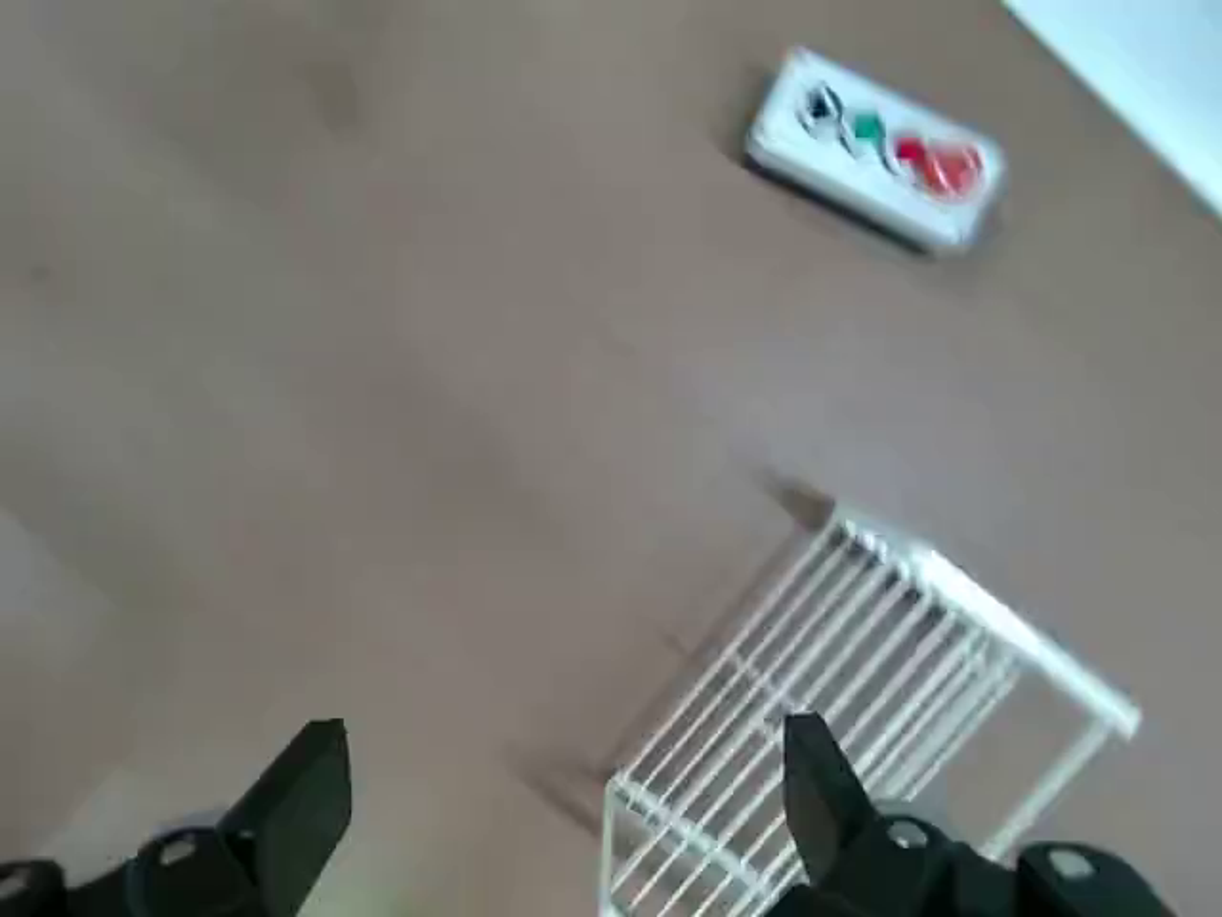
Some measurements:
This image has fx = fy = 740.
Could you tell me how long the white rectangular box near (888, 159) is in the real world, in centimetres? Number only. 17.9
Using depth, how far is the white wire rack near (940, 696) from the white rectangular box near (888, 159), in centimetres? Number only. 43.0
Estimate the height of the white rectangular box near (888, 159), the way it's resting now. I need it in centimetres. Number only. 8.3
